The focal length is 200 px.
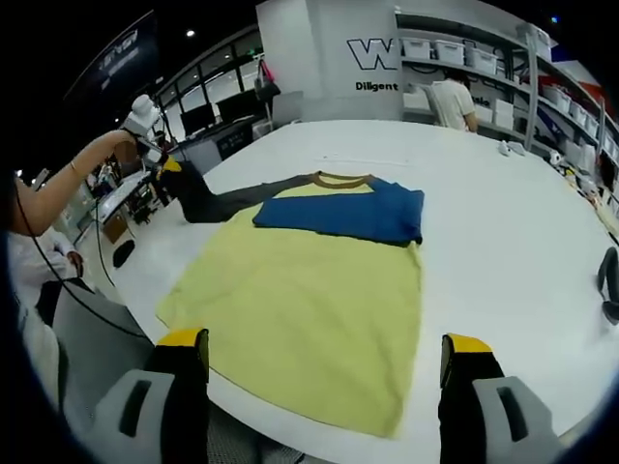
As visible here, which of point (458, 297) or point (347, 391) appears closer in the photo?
point (347, 391)

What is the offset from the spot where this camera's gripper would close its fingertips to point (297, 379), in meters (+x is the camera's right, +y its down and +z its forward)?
(-0.034, 0.082, 0.041)

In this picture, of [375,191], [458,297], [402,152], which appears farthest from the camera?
[402,152]

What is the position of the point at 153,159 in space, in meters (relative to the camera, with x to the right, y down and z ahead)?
(-0.328, -0.163, 0.277)

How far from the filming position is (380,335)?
19.0 centimetres

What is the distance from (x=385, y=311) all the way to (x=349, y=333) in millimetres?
47

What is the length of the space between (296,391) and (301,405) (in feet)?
0.05

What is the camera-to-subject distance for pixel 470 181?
0.38 meters

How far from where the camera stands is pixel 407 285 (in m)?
0.23

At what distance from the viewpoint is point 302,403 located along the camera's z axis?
149 millimetres

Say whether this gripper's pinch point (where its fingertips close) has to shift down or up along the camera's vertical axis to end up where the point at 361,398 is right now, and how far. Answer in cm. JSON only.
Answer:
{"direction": "down", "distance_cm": 9.1}

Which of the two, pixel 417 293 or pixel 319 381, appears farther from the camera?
pixel 417 293

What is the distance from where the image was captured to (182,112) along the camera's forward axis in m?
3.25

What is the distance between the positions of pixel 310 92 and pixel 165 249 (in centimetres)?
252.0

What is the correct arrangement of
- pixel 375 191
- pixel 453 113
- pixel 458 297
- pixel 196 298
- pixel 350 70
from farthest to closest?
pixel 350 70 → pixel 453 113 → pixel 375 191 → pixel 196 298 → pixel 458 297

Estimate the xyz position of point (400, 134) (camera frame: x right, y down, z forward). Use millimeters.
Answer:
(317, -419, 677)

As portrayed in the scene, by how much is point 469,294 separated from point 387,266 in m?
0.12

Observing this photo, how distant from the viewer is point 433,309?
0.651ft

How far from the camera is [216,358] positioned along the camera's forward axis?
0.19 meters

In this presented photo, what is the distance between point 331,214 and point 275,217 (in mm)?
101

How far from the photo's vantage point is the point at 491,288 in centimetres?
19.4

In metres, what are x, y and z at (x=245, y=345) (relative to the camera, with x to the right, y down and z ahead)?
(-0.085, 0.119, 0.201)

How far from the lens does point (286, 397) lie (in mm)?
155

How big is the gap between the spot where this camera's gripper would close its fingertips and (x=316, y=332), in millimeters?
90

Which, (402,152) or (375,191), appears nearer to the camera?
(375,191)

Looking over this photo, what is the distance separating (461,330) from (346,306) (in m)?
0.14

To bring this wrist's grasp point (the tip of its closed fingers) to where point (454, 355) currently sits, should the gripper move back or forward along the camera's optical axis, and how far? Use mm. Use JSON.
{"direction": "back", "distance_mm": 57}
